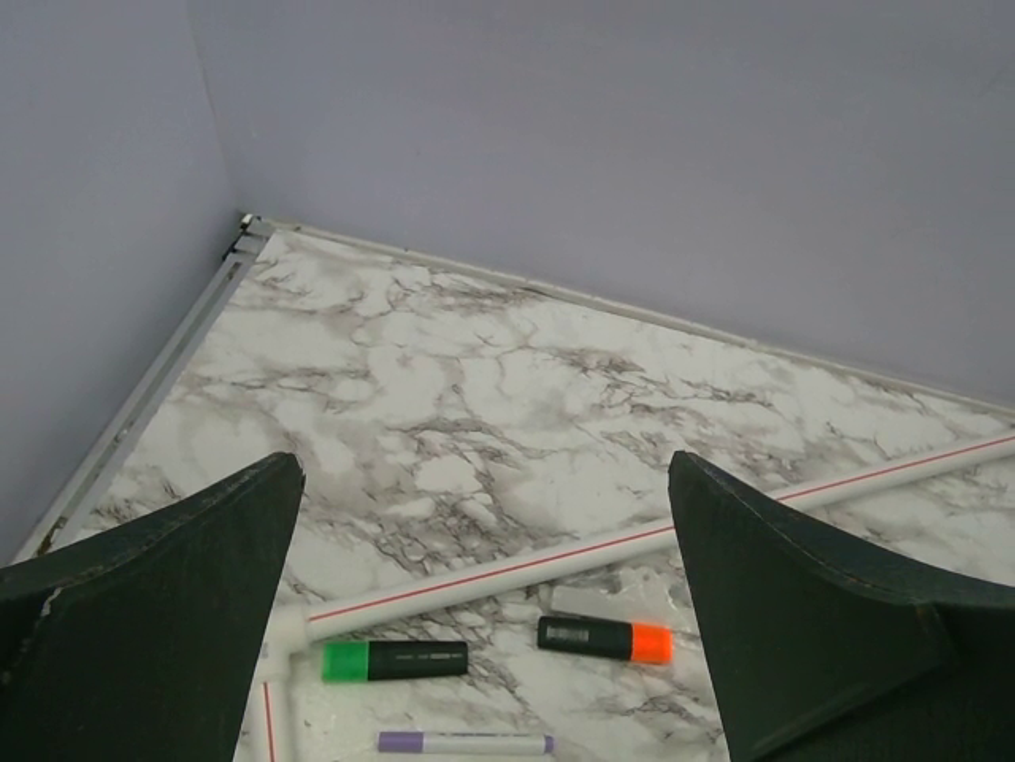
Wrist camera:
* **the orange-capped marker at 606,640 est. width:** 3 cm
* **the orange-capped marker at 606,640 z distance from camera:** 48 cm
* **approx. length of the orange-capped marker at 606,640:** 11 cm
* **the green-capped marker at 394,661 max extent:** 10 cm
